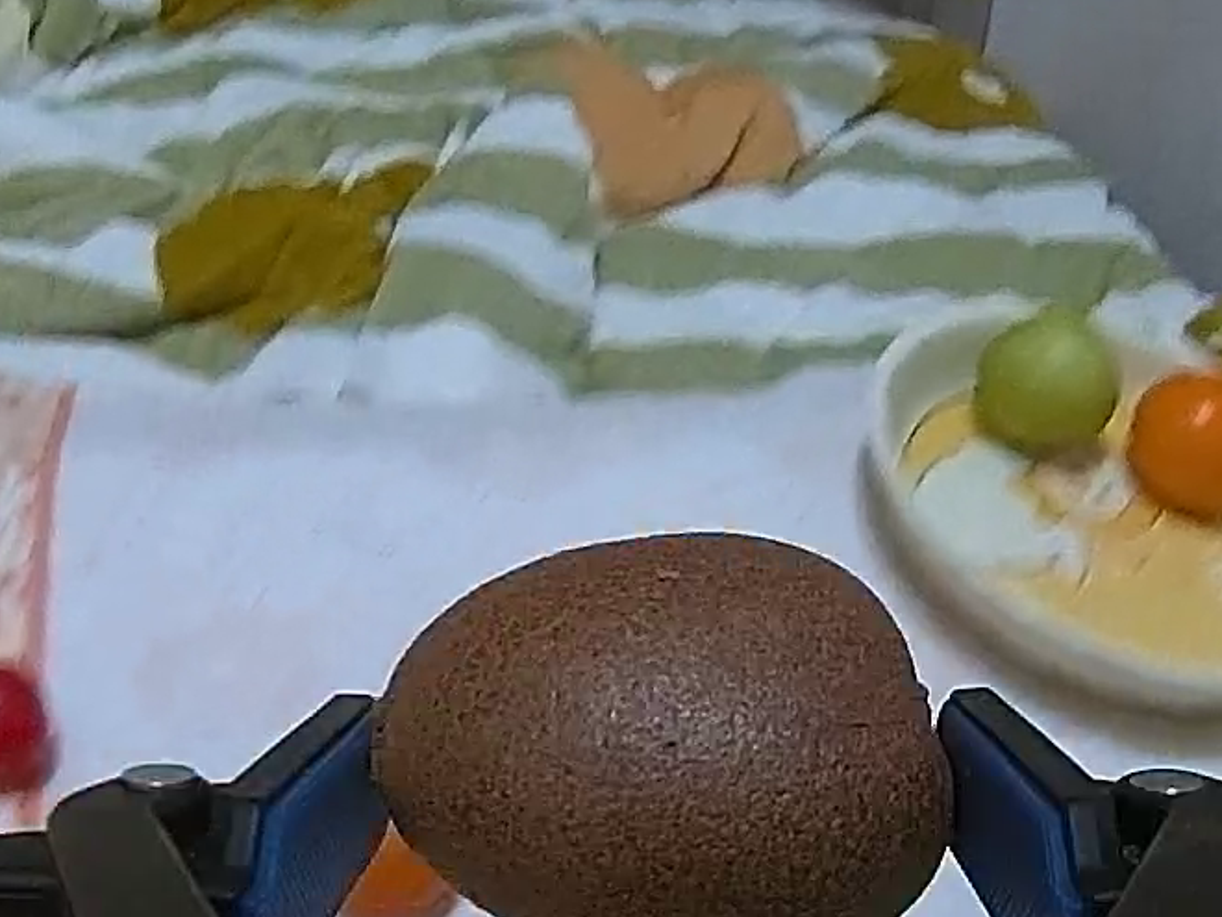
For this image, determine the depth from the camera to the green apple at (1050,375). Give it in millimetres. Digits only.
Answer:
485
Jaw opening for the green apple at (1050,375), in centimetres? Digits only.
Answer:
5.6
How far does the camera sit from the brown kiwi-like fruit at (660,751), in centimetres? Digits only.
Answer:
12.8
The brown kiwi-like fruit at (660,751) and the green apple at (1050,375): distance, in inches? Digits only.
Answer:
15.2
